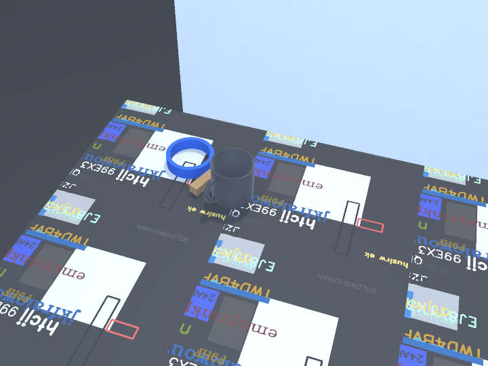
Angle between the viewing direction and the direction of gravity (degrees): 44
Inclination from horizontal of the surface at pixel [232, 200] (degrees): 89
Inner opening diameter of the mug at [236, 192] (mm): 75
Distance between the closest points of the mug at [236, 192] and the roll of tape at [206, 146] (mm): 31
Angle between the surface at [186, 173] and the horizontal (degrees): 89
